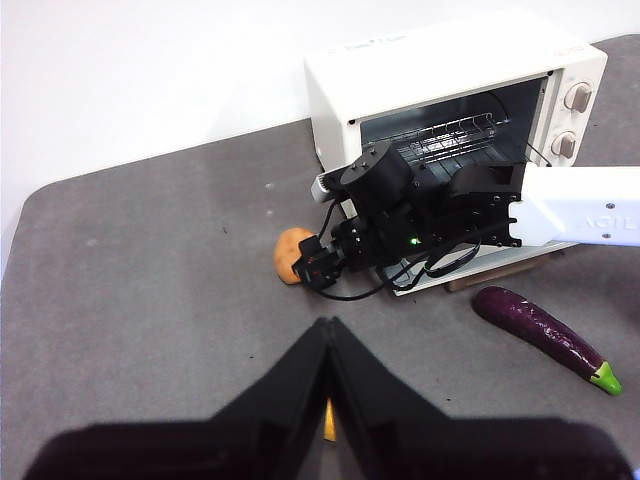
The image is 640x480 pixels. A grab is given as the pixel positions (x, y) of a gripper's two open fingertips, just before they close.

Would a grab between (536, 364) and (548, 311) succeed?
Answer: Yes

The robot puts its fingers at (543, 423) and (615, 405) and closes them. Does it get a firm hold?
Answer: No

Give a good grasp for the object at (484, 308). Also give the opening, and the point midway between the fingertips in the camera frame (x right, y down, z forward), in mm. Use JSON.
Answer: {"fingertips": [[518, 356], [551, 311]], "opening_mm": 78, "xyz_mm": [238, 106, 521]}

